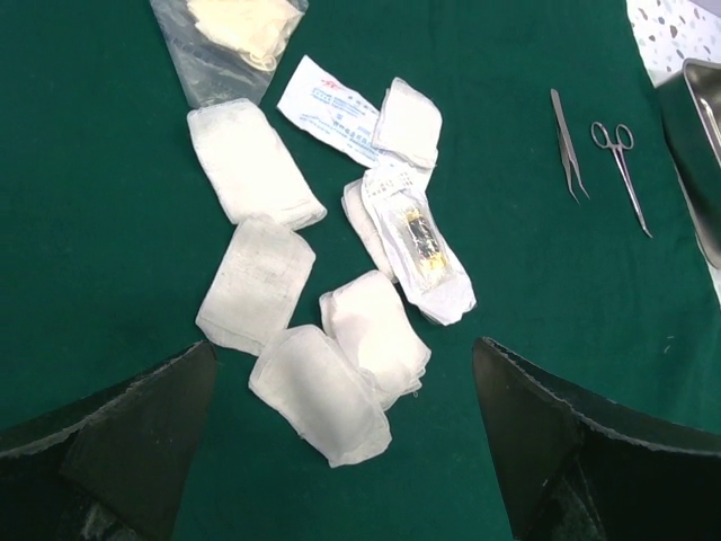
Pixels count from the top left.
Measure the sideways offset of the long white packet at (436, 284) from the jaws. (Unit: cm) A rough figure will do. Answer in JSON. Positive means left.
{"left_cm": -5}

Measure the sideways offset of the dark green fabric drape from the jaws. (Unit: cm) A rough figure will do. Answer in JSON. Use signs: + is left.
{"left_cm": 12}

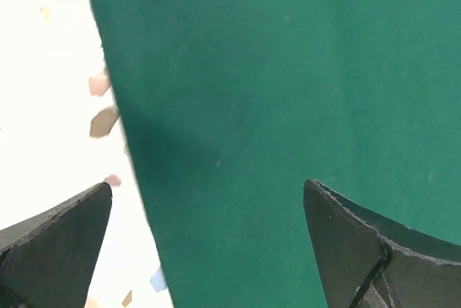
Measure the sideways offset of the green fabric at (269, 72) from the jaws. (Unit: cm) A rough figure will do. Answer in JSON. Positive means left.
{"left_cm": -4}

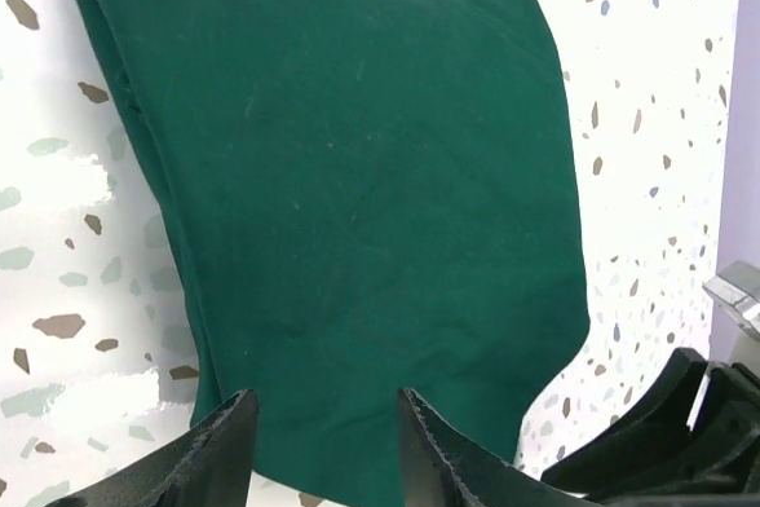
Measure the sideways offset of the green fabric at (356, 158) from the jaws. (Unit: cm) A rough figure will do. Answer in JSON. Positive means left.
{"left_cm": -1}

